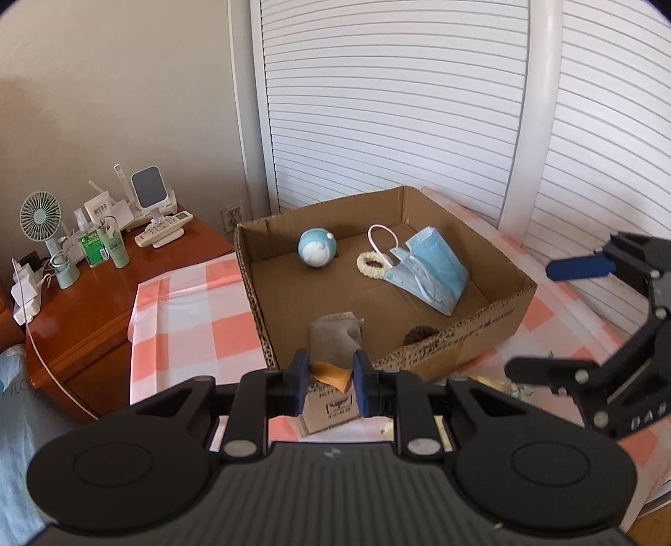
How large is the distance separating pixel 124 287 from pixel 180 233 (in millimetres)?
167

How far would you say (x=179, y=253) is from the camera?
54.2cm

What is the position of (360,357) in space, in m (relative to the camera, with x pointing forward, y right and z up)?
(0.126, 0.012, -0.031)

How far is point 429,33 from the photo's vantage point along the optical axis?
398 mm

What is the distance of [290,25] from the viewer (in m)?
0.579

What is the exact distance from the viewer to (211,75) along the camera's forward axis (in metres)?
0.692

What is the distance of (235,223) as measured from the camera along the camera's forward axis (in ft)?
3.301

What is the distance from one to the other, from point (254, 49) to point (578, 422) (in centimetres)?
104.1

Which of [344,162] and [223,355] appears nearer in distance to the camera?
[223,355]

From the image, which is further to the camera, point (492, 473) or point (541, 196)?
point (541, 196)

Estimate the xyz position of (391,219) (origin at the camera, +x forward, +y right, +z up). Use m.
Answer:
(0.451, 0.087, 0.090)

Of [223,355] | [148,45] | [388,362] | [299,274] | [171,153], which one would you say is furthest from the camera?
[171,153]

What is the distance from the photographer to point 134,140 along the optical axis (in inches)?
24.90

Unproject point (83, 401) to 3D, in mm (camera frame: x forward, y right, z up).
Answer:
(404, -455, -220)

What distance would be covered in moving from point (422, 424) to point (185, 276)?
40.3cm

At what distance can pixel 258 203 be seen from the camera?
1024mm

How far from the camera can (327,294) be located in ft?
1.145

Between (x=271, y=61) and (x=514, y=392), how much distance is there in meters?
0.900

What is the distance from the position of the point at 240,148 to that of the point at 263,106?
0.502ft

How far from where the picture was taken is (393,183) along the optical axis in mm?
648

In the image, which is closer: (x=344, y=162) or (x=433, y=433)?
(x=433, y=433)

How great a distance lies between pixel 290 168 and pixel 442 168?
490mm

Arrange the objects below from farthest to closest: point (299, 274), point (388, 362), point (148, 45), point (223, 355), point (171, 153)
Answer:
point (171, 153), point (148, 45), point (299, 274), point (223, 355), point (388, 362)
